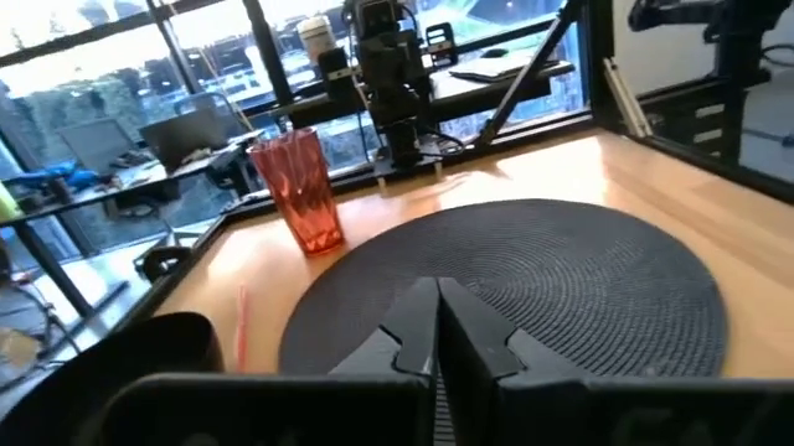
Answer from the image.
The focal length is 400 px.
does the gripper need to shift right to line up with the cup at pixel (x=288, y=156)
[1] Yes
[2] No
2
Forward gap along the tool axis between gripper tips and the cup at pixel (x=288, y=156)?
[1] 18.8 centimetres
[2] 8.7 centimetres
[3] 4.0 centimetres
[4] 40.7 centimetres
4
